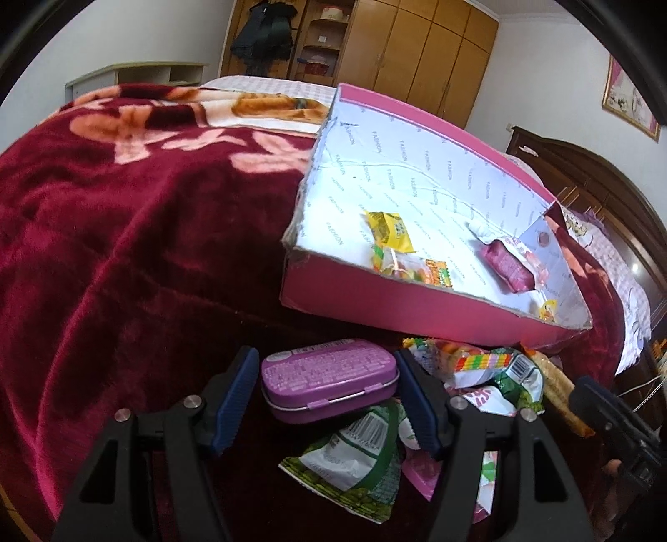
### Tell me if the point at x=316, y=154 is nearer to the camera than 30 cm. True or false?
true

### Which is at a greater distance from the camera, the point at x=217, y=411 or the point at x=292, y=135?
the point at x=292, y=135

### Depth reading at the point at x=369, y=425 (centimetres)? Roughly is fine.
9 cm

### The point at x=479, y=416 is less than 12 cm from camera, true? True or false?
true

### For this image, determine the depth of the point at x=417, y=388. Use centimetres. Roughly is fine.
8 cm

### The point at x=321, y=441 and the point at x=479, y=416: distance (centimetres)? Roughly is fine.
7 cm

### What's the range from the camera to the point at x=321, y=441 (centimetres)? Roughly is fine.
10 cm

